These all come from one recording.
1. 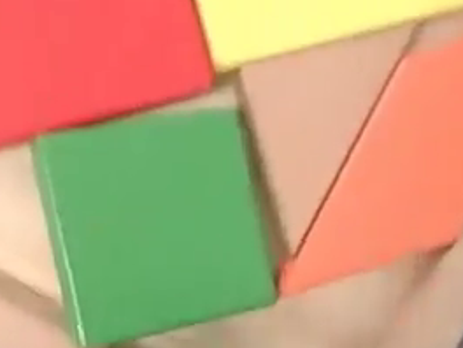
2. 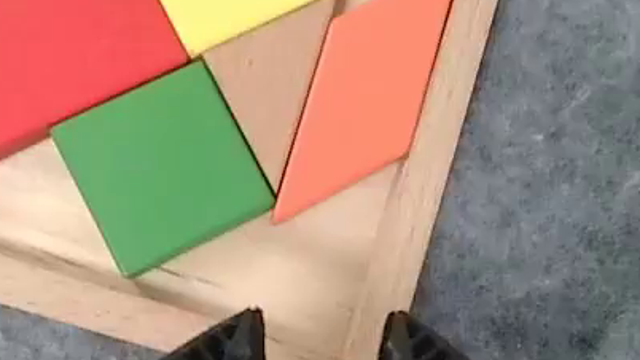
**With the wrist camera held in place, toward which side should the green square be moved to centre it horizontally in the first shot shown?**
right

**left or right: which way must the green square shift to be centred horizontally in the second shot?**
right

